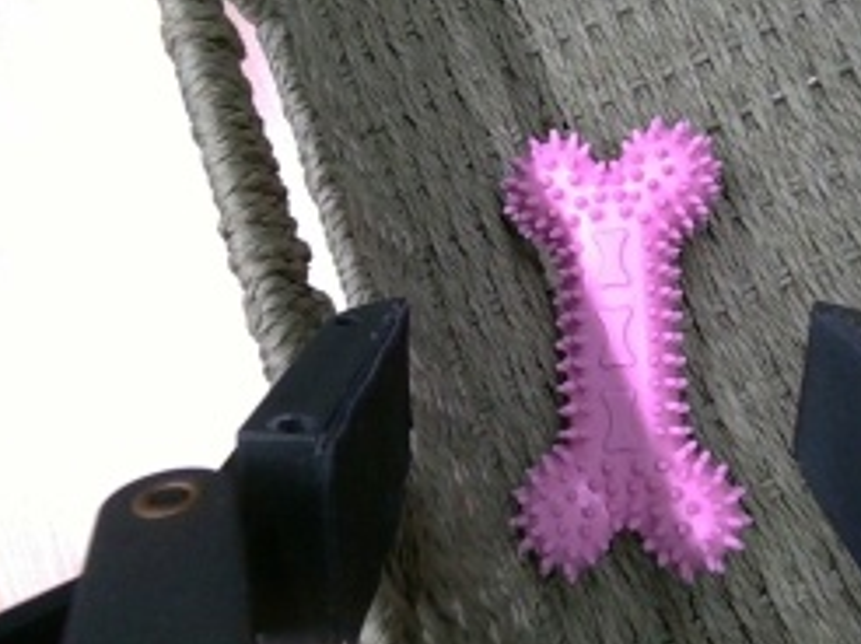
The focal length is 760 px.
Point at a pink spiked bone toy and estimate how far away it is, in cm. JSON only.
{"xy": [628, 477], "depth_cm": 18.6}
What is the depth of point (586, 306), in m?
0.196
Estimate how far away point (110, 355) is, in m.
0.253
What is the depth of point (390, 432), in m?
0.089
